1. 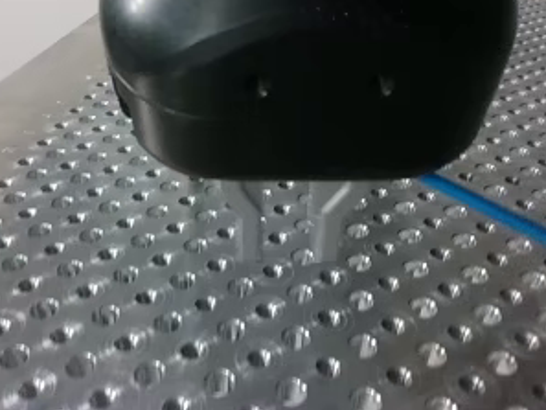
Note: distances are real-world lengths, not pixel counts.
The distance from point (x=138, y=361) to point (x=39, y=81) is 23.9 centimetres.
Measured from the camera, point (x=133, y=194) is 23.5 centimetres away.
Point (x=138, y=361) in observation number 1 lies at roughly 15.9 centimetres from the camera.
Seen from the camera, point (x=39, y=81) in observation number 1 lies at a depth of 33.7 centimetres.
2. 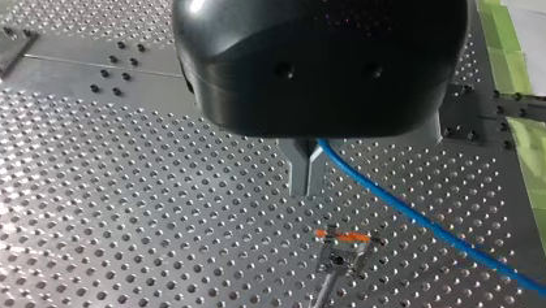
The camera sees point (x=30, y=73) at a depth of 54.2 centimetres.
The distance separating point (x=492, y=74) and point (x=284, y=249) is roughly 40.1 centimetres.
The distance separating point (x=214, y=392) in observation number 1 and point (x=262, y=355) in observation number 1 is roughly 1.9 centimetres.
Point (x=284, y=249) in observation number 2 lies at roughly 40.0 centimetres from the camera.
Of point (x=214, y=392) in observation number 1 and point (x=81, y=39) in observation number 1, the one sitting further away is point (x=81, y=39) in observation number 1.
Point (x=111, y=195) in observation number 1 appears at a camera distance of 23.3 centimetres.
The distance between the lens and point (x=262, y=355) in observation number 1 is 16.3 centimetres.
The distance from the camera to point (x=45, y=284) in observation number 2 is 37.3 centimetres.
